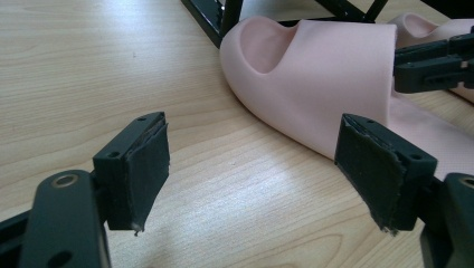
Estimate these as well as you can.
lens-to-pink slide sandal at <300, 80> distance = 174 millimetres
